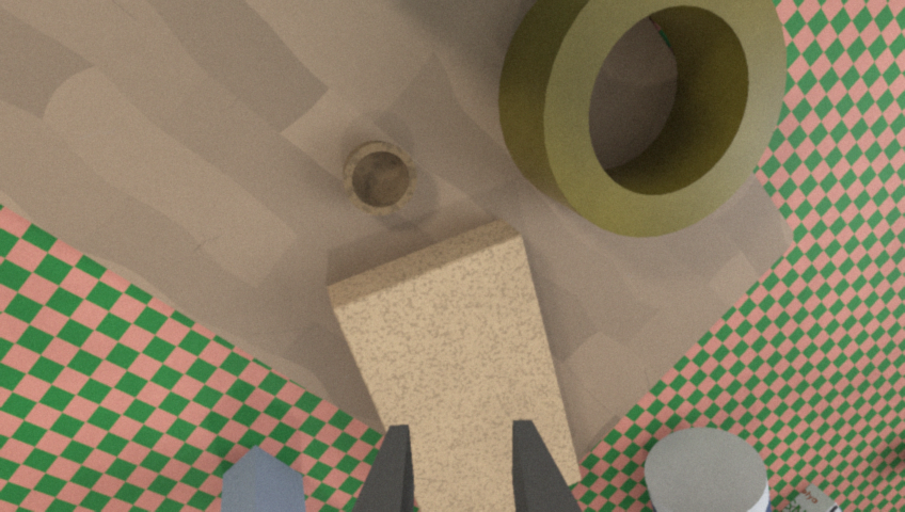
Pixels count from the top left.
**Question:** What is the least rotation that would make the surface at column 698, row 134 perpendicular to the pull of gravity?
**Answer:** 90°

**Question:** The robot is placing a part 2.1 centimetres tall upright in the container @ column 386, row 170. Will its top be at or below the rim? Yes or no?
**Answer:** no

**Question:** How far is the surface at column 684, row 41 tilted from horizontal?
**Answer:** 90°

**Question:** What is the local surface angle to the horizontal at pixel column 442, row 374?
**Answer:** 0°

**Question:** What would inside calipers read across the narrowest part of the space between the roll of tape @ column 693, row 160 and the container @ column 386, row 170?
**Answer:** 4.6 centimetres

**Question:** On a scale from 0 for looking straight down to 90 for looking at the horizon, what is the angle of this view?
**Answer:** 28°

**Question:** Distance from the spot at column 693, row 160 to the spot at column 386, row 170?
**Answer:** 14.0 centimetres

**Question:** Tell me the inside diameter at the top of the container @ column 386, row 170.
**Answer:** 2.5 centimetres

